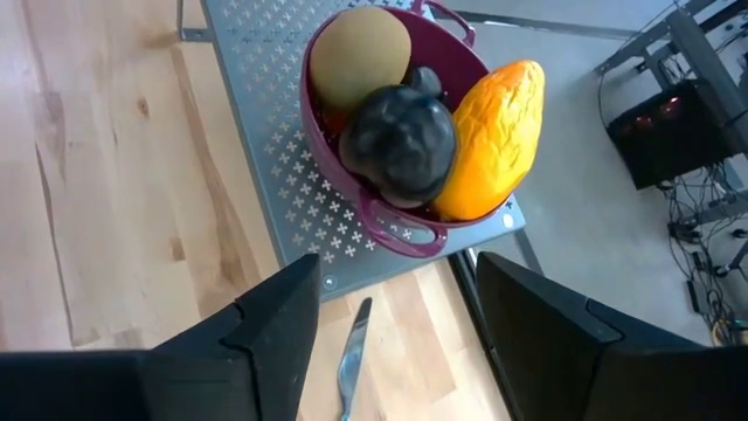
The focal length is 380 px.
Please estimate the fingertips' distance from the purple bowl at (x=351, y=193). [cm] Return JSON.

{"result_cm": 9.4}

